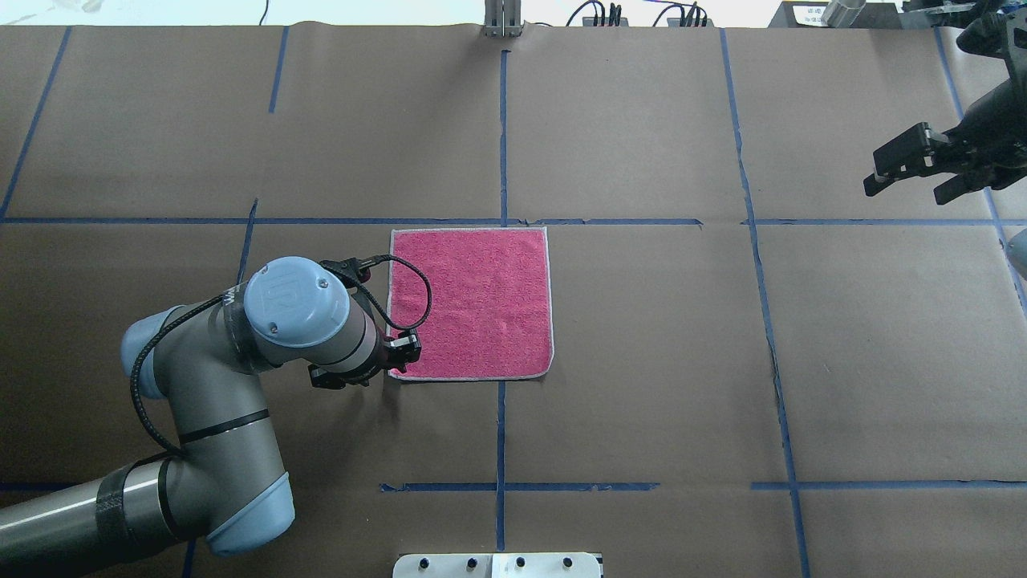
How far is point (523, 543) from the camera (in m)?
0.731
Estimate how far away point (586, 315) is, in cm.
84.3
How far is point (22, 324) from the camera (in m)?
0.825
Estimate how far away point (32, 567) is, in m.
0.447
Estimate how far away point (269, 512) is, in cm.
48.4
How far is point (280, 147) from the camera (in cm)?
94.0
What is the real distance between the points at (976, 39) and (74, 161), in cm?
122.6
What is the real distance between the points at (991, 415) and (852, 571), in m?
0.311
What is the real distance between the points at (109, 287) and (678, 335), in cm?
86.0
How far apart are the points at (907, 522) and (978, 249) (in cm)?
45.1
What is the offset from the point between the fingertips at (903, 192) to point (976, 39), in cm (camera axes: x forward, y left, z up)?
-12.2, 1.6, 11.9
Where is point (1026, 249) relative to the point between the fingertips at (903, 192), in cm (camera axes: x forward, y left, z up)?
-19.7, 3.9, -7.8
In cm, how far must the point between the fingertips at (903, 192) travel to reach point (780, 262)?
24.7
